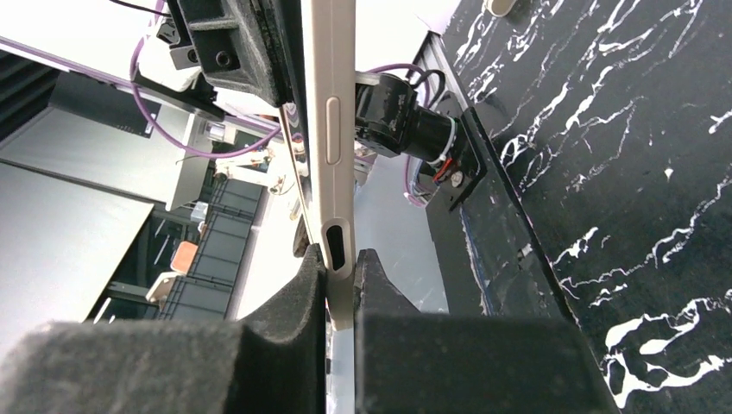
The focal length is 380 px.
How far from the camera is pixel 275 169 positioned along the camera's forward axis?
4.927 ft

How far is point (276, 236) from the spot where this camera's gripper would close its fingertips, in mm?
2482

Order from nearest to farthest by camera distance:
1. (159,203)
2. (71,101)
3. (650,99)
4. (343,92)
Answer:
(343,92) → (650,99) → (71,101) → (159,203)

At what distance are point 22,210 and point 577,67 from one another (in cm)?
361.4

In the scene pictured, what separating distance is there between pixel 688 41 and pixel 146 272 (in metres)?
3.229

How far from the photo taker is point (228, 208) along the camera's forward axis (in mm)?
2781

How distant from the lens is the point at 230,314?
7.992 feet

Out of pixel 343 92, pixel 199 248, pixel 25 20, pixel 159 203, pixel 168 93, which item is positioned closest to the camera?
pixel 343 92

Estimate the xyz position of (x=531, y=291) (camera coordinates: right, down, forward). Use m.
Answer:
(0.128, 0.063, 0.290)

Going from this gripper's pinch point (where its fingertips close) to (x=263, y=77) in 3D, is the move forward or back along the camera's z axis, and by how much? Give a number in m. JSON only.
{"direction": "back", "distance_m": 0.025}

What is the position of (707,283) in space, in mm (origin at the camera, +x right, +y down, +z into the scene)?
(169, 36, 183)

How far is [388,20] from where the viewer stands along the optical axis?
674mm

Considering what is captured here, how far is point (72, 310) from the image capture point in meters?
2.520

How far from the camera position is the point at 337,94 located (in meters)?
0.090

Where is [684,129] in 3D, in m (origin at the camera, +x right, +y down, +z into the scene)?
(0.185, -0.047, 0.216)

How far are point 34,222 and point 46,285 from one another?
51.1 cm

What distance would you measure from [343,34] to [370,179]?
2.349 feet

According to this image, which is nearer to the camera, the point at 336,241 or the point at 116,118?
the point at 336,241

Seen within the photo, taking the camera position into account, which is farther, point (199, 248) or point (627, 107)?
point (199, 248)

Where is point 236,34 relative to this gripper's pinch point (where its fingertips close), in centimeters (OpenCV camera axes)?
(-4.7, -9.2, 0.6)

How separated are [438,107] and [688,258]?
1.344ft

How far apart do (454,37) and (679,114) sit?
434mm

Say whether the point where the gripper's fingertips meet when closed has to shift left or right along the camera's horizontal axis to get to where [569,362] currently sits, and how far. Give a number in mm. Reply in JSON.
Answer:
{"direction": "right", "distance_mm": 25}

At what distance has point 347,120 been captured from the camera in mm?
93

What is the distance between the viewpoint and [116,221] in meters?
2.868

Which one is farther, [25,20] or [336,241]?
[25,20]

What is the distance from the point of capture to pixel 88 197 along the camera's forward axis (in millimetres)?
2896
